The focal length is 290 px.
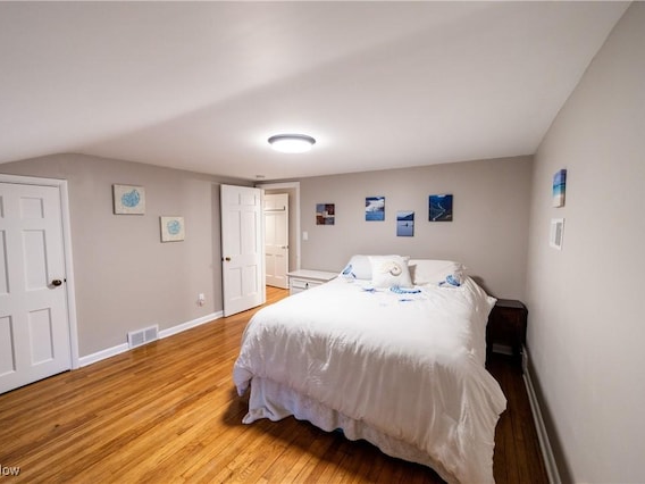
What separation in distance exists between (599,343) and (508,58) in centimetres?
120

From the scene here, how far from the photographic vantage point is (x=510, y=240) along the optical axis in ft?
10.2

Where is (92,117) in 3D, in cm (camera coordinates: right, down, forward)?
(-129, -70, 159)

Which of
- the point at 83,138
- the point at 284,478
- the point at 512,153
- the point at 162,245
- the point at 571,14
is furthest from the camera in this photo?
the point at 162,245

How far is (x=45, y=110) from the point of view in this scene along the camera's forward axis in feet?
4.38

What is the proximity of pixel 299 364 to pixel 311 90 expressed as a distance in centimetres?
169

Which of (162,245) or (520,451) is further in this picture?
(162,245)

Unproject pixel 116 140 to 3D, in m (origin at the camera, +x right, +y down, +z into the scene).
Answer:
(-1.66, -0.82, 2.29)

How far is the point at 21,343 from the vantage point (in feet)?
8.08

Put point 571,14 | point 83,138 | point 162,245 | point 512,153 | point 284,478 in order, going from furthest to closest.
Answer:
point 162,245, point 512,153, point 83,138, point 284,478, point 571,14

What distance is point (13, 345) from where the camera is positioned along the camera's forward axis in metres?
2.42

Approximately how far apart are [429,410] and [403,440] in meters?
0.27

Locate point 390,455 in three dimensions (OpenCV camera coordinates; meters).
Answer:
(0.40, 1.28, 1.71)

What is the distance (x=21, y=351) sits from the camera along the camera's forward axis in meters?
2.47

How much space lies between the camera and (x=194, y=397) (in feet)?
7.67

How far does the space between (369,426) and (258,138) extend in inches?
87.3

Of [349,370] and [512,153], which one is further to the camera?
[512,153]

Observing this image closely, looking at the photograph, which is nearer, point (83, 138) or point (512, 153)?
point (83, 138)

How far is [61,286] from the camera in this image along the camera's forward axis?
8.84ft

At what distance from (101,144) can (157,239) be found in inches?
52.0

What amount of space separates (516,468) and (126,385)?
2979 millimetres

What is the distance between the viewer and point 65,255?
8.88ft

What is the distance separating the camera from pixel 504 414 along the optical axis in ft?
7.06
